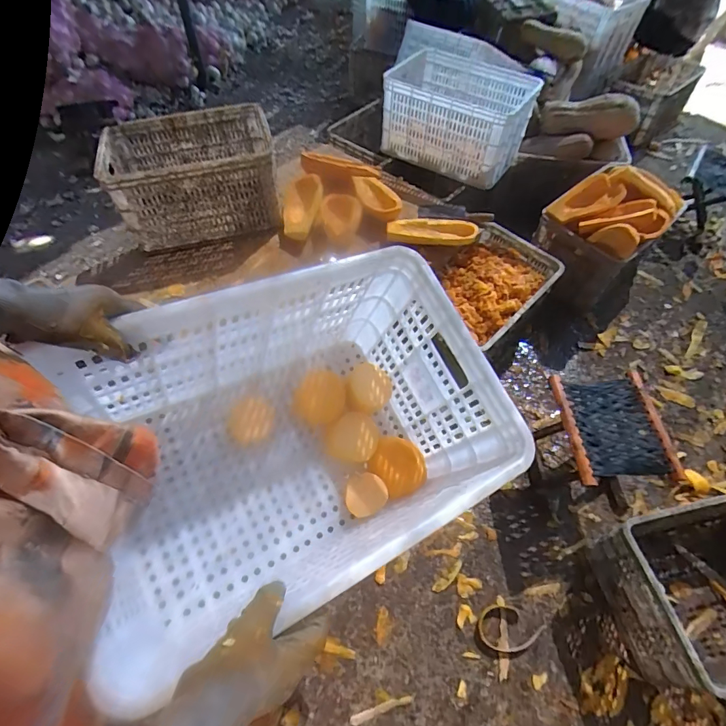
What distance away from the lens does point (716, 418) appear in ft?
4.639

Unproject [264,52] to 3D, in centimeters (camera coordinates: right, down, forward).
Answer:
(-53.1, -167.3, 228.3)

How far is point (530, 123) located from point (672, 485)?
4.417ft

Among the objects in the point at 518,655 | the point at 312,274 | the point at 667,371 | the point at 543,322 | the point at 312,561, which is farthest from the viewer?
the point at 543,322

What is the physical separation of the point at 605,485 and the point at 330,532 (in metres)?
0.994

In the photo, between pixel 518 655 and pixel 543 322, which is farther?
pixel 543 322

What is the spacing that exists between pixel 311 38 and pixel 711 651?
9.618 feet

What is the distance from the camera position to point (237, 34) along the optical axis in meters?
2.278

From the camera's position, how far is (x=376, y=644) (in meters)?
1.090

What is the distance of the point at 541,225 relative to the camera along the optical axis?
1507mm

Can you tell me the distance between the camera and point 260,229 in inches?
55.48

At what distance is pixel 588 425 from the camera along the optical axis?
1.107 metres

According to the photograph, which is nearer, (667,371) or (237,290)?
(237,290)

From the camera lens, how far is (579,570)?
1.179 meters

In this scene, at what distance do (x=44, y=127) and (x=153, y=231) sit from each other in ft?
4.336

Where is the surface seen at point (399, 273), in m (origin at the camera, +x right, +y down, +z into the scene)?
(0.057, -0.137, 0.650)

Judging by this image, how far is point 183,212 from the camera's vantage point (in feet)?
4.366

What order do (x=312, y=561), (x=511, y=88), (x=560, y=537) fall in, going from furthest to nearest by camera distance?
(x=511, y=88)
(x=560, y=537)
(x=312, y=561)

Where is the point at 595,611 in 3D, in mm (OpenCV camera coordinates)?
(617, 660, 1124)

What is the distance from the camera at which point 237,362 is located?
26.72 inches

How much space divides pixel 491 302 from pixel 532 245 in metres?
0.297

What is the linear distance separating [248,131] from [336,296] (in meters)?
1.018
